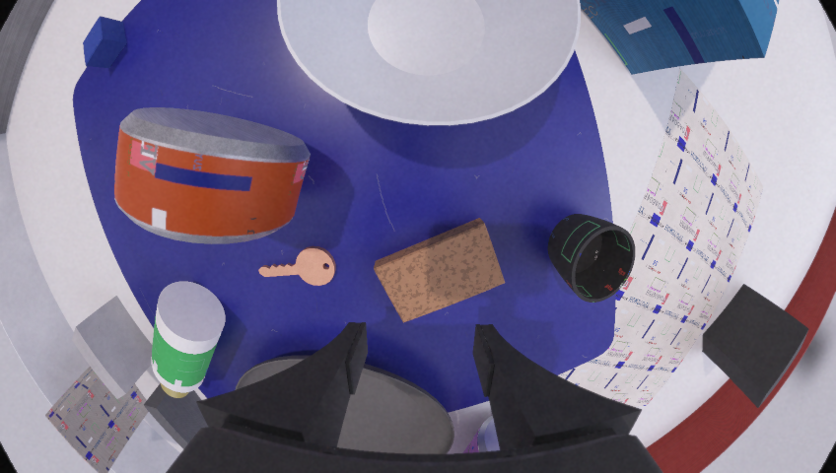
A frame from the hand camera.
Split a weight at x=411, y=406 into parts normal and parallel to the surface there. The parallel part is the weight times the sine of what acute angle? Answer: About 1°
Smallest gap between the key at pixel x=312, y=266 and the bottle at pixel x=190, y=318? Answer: About 4.5cm
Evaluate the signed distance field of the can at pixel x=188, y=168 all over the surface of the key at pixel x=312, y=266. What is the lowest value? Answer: About 3.0cm
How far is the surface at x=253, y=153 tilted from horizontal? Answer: About 67°
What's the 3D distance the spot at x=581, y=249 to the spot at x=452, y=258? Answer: About 6.4cm
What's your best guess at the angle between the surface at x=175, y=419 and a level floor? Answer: About 90°
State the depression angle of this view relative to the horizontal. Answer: About 71°
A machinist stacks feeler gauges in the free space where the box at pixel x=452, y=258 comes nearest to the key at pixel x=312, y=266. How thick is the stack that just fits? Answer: About 2.3cm
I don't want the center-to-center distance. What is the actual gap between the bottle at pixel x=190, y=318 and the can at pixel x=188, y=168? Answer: About 7.7cm
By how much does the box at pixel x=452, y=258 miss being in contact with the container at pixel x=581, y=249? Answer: About 3.1cm
